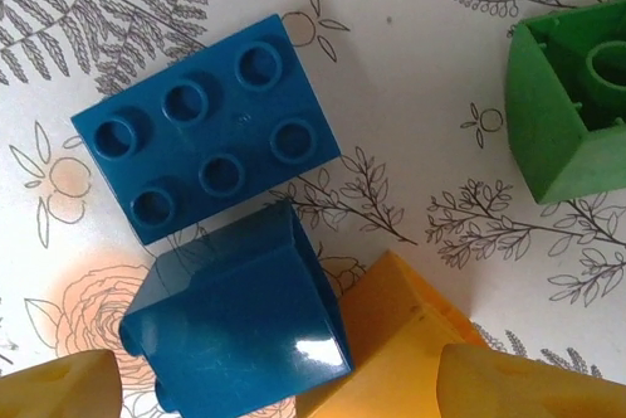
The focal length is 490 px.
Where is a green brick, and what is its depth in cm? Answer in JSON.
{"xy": [591, 108], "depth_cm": 9.9}
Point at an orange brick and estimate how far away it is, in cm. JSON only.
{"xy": [389, 373], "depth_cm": 10.1}
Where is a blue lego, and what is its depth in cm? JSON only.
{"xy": [239, 335], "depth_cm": 9.9}
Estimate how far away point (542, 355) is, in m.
0.136
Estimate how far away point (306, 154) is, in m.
0.098
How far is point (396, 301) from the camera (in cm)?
10.9
